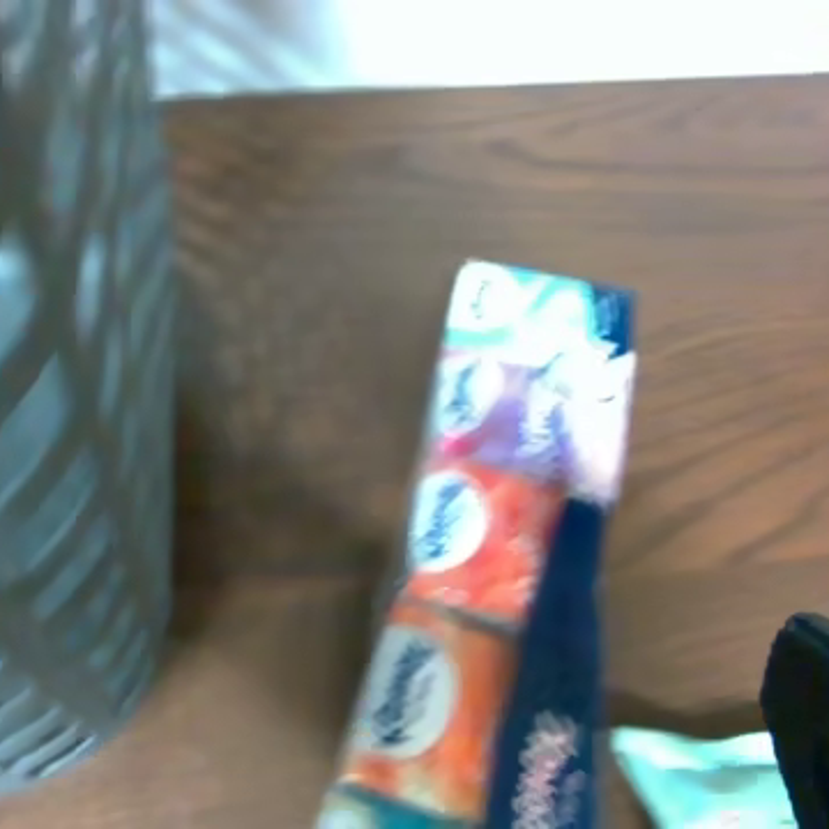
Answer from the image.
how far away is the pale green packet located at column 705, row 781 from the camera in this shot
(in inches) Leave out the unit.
9
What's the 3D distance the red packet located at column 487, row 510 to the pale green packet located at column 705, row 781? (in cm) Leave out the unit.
10
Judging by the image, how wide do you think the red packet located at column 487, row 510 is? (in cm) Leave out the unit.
4
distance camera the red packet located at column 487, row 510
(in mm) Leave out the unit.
240
